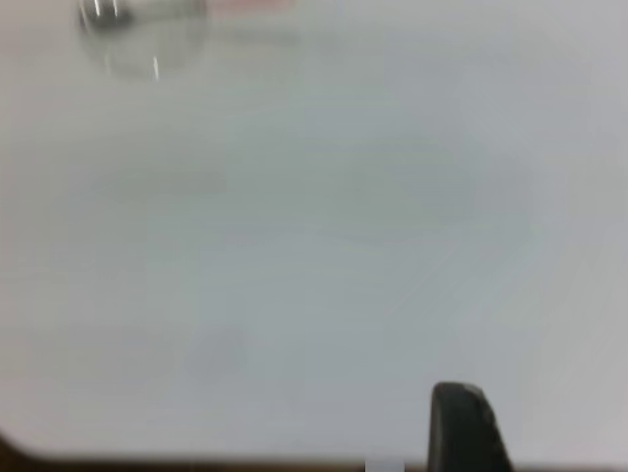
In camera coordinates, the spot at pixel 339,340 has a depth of 45.1 cm.
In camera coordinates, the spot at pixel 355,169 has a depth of 48.6 cm.
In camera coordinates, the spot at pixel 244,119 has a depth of 49.6 cm.
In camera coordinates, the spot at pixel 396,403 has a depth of 44.0 cm.
